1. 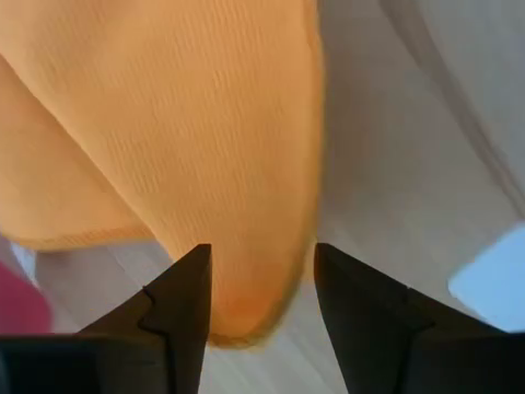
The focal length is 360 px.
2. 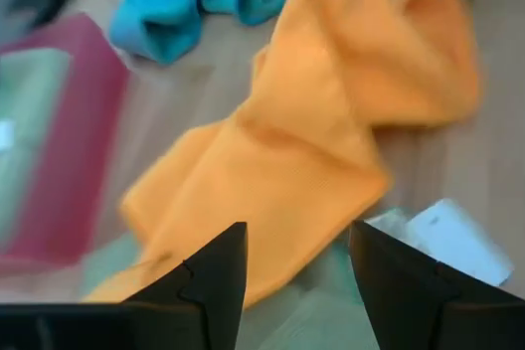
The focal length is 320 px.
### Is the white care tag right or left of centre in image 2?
Right.

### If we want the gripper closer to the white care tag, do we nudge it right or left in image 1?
Right.

